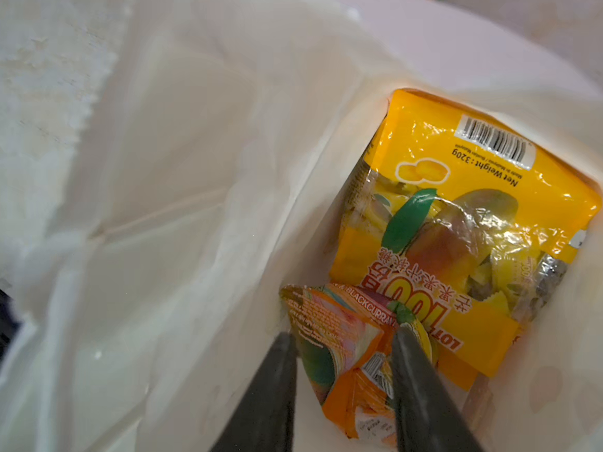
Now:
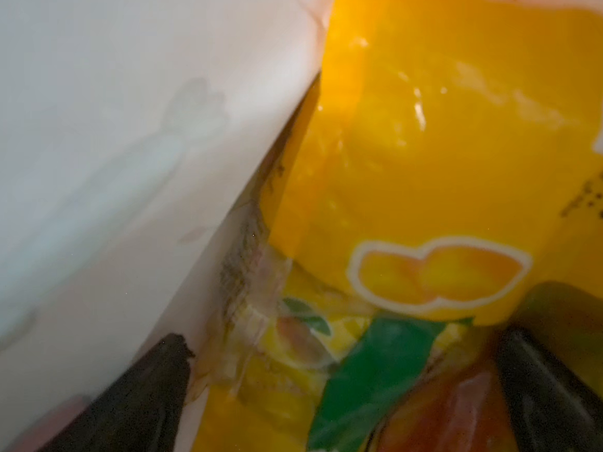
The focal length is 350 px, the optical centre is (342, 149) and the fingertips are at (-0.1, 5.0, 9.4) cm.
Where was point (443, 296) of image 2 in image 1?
[425, 178]
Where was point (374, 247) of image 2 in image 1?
[402, 163]
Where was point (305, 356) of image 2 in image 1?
[381, 215]
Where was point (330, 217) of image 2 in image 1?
[389, 155]
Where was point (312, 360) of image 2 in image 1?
[383, 216]
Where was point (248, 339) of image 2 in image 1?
[360, 209]
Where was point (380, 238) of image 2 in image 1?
[404, 160]
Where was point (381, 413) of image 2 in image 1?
[408, 243]
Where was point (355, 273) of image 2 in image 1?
[397, 172]
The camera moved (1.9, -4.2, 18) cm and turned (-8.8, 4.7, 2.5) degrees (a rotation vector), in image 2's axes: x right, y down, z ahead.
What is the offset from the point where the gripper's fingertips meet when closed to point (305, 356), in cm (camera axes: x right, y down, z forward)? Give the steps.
Same point in image 1: (381, 215)
Lens distortion: small
Without the rotation = (381, 215) rotated by (8.8, -4.7, -2.5) degrees = (353, 159)
Parallax in y = 159 - 356 = -197 px
Pixels from centre = 159 - 149 = 10 px
Depth = (focal length * move down - pixels from centre * move ahead) / parallax = (350 * (-4.2) - 10 * 18) / (-197) = (-1470 - 180) / (-197) = -1650 / (-197) = 8.4 cm
Right of the camera ~ -0.9 cm
Down from the camera ~ 4.7 cm
Offset = (right, down, depth) - fingertips = (-0.9, 4.7, 8.4) - (-0.1, 5.0, 9.4) = (-0.8, -0.3, -1.0) cm
Would closing now pinch that exact spot? yes
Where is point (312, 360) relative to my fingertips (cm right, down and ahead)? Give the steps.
Same point in image 1: (383, 216)
Lens distortion: small
Without the rotation = (383, 216) rotated by (8.8, -4.7, -2.5) degrees = (355, 160)
Parallax in y = 160 - 360 = -200 px
Pixels from centre = 160 - 149 = 11 px
Depth = (focal length * move down - pixels from centre * move ahead) / parallax = (350 * (-4.2) - 11 * 18) / (-200) = (-1470 - 198) / (-200) = -1668 / (-200) = 8.3 cm
Right of the camera ~ -0.7 cm
Down from the camera ~ 4.7 cm
Offset = (right, down, depth) - fingertips = (-0.7, 4.7, 8.3) - (-0.1, 5.0, 9.4) = (-0.6, -0.3, -1.1) cm
Would closing now pinch that exact spot? yes
